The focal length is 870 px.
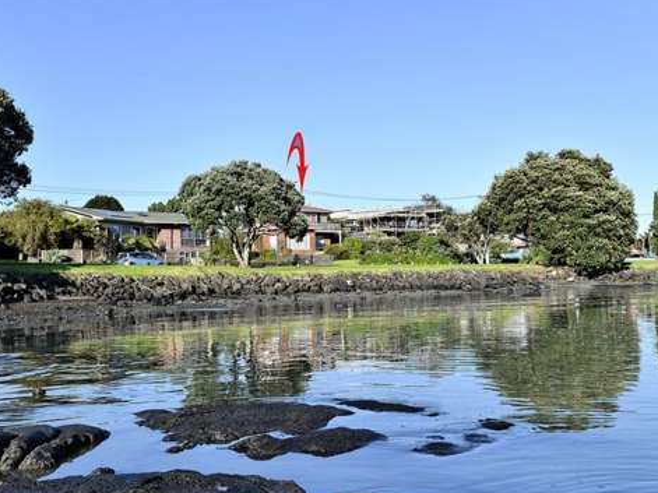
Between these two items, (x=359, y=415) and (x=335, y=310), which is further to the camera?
(x=335, y=310)

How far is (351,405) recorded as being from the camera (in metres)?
16.9

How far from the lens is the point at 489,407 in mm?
16425

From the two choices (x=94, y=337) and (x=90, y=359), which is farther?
(x=94, y=337)

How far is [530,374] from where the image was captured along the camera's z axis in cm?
2065

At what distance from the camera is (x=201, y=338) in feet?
107

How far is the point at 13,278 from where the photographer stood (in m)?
49.0

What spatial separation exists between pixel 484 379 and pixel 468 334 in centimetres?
1223

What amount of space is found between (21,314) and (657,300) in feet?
119

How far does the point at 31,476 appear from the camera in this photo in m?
11.6

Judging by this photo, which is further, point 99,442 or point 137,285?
point 137,285

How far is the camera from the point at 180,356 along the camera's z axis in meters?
26.3

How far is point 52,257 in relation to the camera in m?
72.0

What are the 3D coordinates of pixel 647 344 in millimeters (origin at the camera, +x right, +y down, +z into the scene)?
(10029, 3080, 27083)

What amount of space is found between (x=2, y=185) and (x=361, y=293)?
1068 inches

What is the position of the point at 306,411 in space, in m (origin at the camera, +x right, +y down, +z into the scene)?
(-0.40, 2.98, 15.68)

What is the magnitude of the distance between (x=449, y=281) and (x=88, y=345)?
46.1 m

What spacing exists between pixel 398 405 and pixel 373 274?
5402 cm

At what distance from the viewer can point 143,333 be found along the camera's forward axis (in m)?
35.5

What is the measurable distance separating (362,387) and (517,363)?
540cm

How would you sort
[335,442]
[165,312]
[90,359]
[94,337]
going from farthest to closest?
1. [165,312]
2. [94,337]
3. [90,359]
4. [335,442]

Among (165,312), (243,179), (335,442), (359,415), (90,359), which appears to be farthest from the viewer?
(243,179)

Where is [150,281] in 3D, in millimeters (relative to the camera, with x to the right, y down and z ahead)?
(-11647, 2279, 56802)
